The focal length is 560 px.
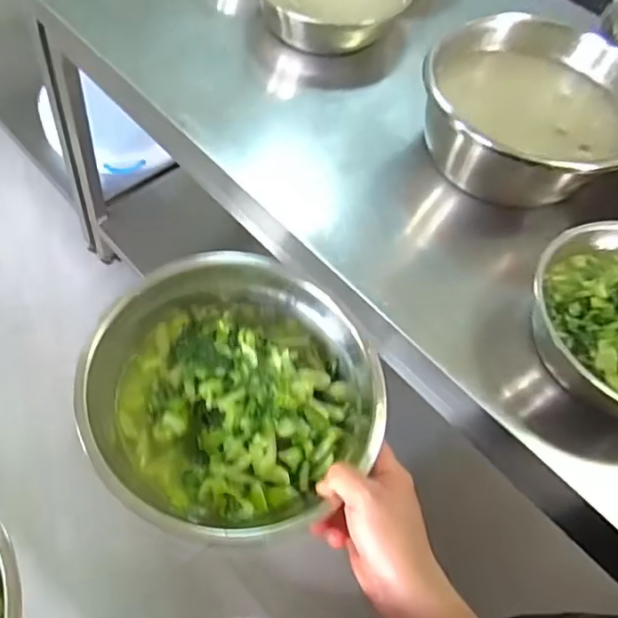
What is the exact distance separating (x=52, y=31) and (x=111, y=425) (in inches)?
36.14

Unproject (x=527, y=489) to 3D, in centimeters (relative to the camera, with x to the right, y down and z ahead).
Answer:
(26.3, 23.2, 74.4)

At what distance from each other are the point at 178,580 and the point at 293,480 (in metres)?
0.899

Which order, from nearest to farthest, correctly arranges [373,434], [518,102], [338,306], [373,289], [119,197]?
[373,434] → [338,306] → [373,289] → [518,102] → [119,197]

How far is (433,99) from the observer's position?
837 millimetres

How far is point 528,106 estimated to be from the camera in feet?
2.961

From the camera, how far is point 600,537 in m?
0.674

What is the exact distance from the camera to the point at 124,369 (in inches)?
18.07

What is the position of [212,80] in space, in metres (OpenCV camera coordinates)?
(-0.179, -0.392, 1.008)

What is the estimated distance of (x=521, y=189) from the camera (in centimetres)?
87.2

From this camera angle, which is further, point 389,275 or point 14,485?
point 14,485

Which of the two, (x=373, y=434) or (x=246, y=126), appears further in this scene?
(x=246, y=126)

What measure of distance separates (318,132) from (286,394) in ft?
2.104

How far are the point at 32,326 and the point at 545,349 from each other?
1280 mm

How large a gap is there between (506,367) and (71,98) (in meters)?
1.018

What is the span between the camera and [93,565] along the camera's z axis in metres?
1.263

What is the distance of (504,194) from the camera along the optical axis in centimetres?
89.4

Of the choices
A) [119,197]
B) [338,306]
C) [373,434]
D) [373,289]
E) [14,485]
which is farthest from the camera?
[119,197]

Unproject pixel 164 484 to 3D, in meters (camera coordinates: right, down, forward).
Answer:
(-0.119, 0.143, 0.429)

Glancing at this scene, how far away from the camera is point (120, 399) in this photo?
0.451 metres

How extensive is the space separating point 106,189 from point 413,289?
3.160ft

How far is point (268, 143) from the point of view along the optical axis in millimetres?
957

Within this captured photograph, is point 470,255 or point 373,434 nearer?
point 373,434
